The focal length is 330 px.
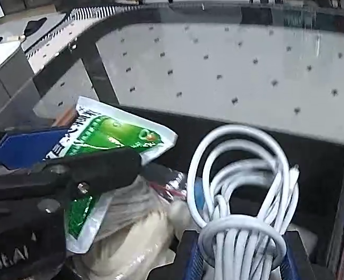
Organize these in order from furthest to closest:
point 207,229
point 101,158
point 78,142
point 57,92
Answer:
1. point 57,92
2. point 78,142
3. point 101,158
4. point 207,229

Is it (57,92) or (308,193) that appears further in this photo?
(57,92)

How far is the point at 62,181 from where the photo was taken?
0.105 m

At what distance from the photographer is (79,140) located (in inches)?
6.29

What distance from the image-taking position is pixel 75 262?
0.472 ft

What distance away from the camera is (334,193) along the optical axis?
16.1 cm

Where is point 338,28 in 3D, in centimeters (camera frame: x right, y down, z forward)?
(23.9, -17.2, 41.4)

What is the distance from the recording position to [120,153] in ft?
0.459

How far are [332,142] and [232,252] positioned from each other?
8.1 centimetres

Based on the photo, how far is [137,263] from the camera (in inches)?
5.42

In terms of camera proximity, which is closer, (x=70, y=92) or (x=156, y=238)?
(x=156, y=238)

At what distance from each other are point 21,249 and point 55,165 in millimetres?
43

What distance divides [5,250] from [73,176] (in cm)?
4.6

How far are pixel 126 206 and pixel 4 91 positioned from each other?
2.799 feet

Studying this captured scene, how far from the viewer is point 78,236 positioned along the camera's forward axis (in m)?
0.123

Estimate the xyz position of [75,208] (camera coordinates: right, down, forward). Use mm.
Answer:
(-41, 27, 128)

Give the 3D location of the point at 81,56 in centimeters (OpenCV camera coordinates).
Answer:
(-15.8, -14.1, 52.4)

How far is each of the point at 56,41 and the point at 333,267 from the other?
1913 millimetres

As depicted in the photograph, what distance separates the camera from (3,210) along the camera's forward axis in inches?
3.16

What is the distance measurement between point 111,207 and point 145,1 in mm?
1919

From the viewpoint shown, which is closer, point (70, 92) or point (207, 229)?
point (207, 229)

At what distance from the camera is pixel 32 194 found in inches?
3.76

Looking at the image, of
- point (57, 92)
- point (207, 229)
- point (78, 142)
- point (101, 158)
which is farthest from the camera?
point (57, 92)
